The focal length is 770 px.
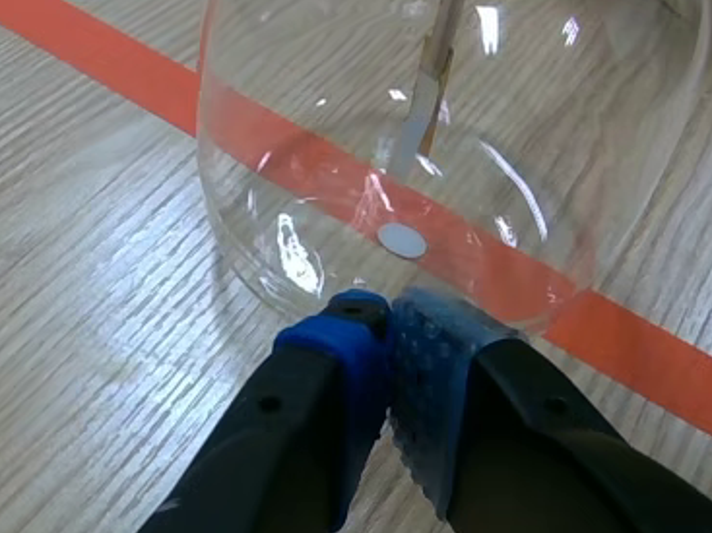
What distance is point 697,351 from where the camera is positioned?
17.9 centimetres

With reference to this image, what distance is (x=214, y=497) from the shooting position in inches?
2.86

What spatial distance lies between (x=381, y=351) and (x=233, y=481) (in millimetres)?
45

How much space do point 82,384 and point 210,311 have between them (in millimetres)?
32

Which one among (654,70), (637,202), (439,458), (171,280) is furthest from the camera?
(654,70)

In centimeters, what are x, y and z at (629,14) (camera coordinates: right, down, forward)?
(9.0, -8.3, 25.7)

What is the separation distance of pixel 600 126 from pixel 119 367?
0.487ft

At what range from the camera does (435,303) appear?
11.7 centimetres

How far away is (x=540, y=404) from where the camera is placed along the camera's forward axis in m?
0.090

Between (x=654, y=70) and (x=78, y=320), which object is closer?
(x=78, y=320)

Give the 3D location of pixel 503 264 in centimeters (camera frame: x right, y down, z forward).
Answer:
(3.5, 0.0, 18.4)

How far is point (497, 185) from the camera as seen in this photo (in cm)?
19.9

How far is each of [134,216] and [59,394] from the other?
4.9cm

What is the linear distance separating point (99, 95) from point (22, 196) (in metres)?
0.039

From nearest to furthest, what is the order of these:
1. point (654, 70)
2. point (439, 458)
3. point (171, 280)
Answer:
point (439, 458)
point (171, 280)
point (654, 70)

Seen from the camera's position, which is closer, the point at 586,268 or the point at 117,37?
the point at 586,268

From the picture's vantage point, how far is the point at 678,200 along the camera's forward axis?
0.209 metres

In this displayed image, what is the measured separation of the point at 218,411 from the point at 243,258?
0.126ft

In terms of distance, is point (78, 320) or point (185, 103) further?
point (185, 103)

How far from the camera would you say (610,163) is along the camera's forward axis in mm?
213

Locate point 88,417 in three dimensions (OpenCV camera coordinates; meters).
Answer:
(-0.054, 0.031, 0.152)

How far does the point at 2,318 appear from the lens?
16.3cm

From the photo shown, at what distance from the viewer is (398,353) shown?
11.8cm
